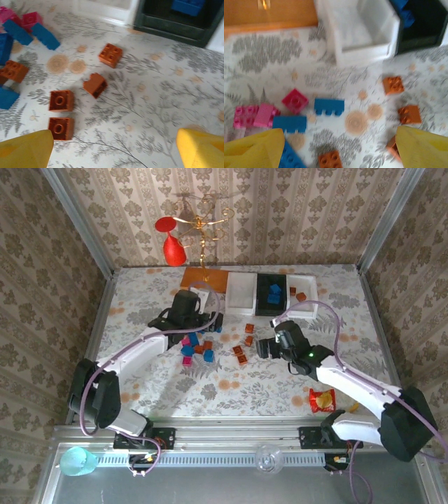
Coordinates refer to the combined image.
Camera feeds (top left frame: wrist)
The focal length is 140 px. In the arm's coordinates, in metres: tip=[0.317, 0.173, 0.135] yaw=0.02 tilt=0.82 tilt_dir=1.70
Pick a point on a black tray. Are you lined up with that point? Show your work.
Black tray: at (168, 29)
Going straight down, the gripper lands at: (123, 137)
Error right in the picture: about 0.080 m
Error up in the picture: about 0.157 m
Picture right, in the arm's axes = (cos(yaw), sin(yaw)) = (cos(0.02), sin(0.02)) = (1.000, 0.020)
Picture up, in the arm's axes = (-sin(yaw), cos(yaw)) = (-0.020, 1.000)
Move = error right * picture right + error up * picture up = 0.080 * (1.000, 0.020) + 0.157 * (-0.020, 1.000) = (0.077, 0.159) m
New position = tip + move = (0.317, 0.173) + (0.077, 0.159) = (0.394, 0.332) m
Distance to move = sqrt(0.077^2 + 0.159^2) = 0.177 m
Lined up (within 0.02 m)? 0.177 >= 0.02, so no
